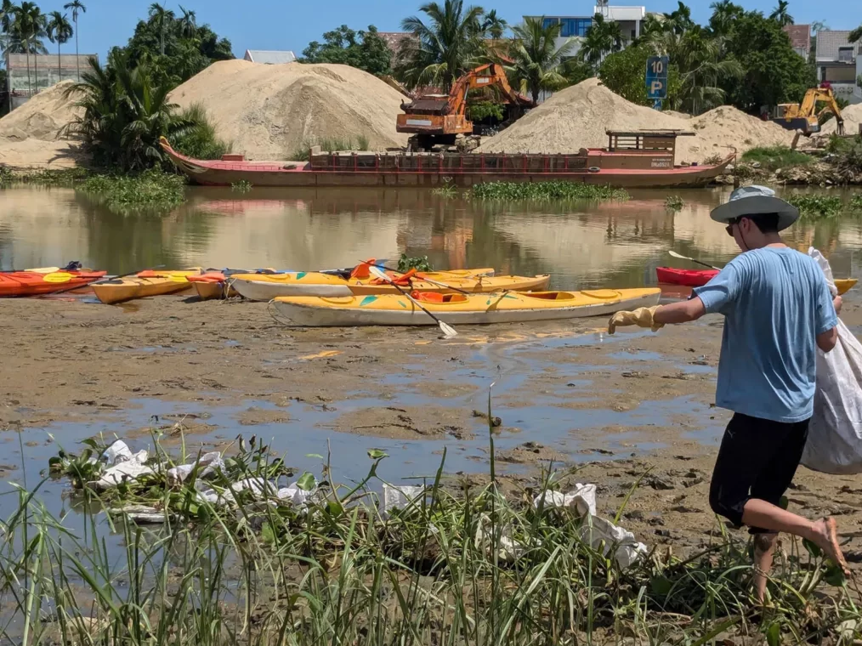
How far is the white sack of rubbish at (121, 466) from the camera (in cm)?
589.5
